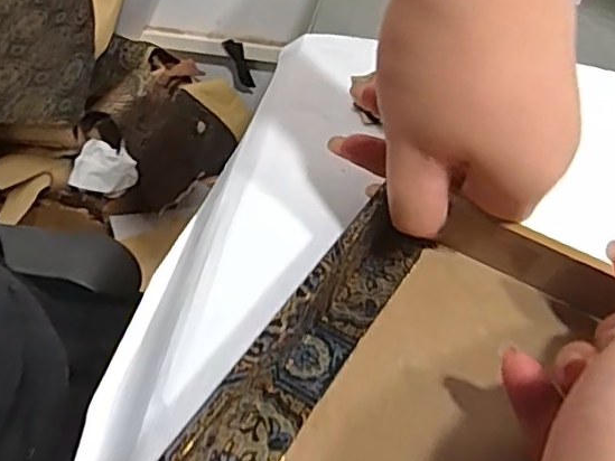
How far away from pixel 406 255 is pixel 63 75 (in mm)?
661

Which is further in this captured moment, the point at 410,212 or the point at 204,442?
the point at 410,212

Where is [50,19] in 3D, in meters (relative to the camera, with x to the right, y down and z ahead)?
(-0.335, -0.277, 0.852)

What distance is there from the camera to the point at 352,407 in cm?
23.7

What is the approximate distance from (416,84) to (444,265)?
8.9 centimetres

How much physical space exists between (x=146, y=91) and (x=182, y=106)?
75mm

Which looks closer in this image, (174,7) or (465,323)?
(465,323)

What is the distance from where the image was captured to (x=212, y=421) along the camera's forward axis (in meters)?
0.210

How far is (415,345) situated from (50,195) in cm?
64.4

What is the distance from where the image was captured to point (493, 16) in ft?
0.640

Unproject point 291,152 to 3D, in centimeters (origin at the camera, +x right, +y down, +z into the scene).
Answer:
(-0.8, -3.9, 32.3)

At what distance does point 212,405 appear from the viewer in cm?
21.1

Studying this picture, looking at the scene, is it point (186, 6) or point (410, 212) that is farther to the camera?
point (186, 6)

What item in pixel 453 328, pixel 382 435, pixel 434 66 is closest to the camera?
pixel 434 66

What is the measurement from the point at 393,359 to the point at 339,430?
0.107ft

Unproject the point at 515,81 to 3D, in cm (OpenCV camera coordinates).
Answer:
(6.7, -4.8, 20.9)

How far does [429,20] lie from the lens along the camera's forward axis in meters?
0.204

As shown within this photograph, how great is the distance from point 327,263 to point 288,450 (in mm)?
62

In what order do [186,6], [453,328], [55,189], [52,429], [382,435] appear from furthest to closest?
[186,6], [55,189], [52,429], [453,328], [382,435]

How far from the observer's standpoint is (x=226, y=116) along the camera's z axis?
94.6cm

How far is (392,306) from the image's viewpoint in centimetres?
26.4

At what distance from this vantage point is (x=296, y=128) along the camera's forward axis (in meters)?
0.341

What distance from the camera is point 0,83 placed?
824 mm
